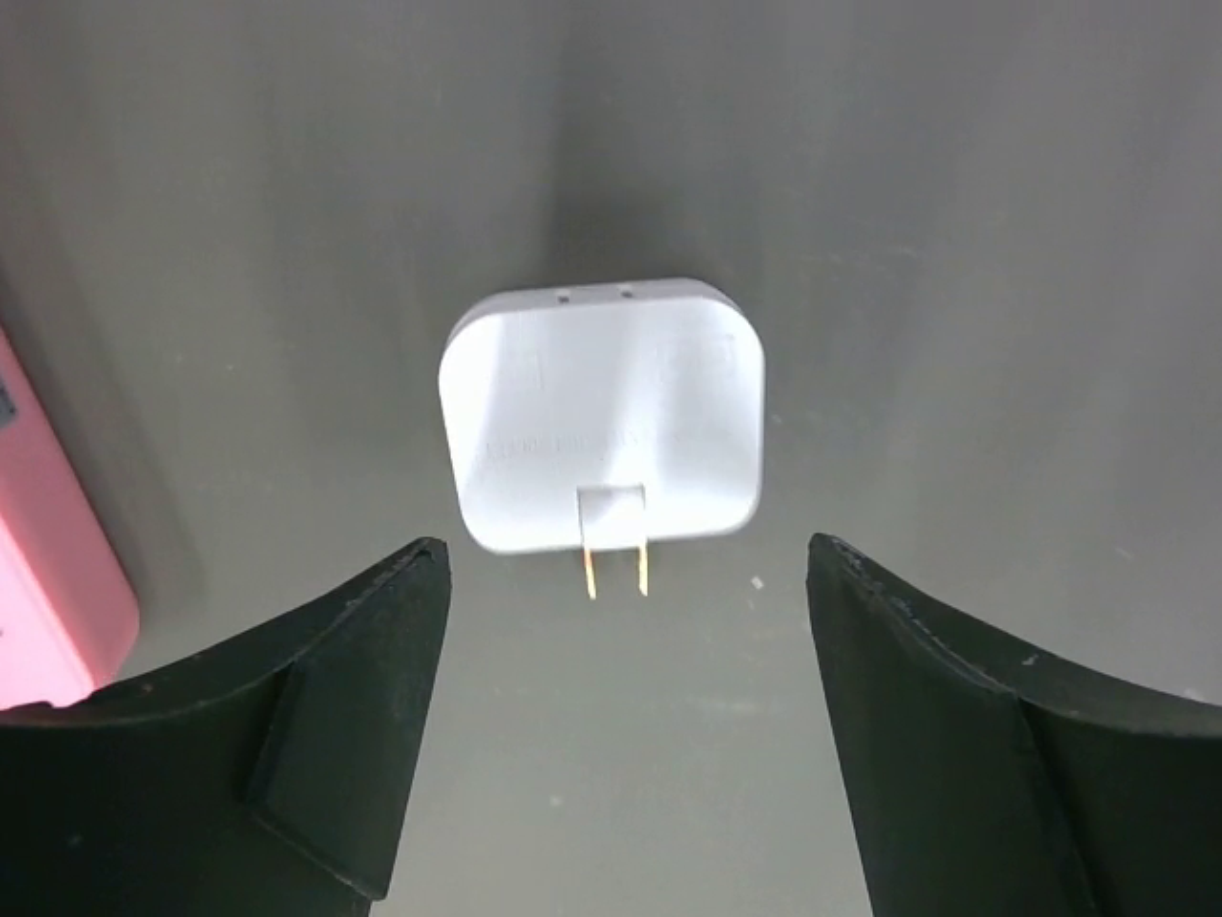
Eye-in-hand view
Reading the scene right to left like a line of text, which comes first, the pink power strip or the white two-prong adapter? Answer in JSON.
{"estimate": "the white two-prong adapter"}
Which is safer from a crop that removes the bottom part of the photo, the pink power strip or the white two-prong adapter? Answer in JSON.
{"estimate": "the white two-prong adapter"}
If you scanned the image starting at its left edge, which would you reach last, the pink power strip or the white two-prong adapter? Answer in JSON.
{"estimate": "the white two-prong adapter"}
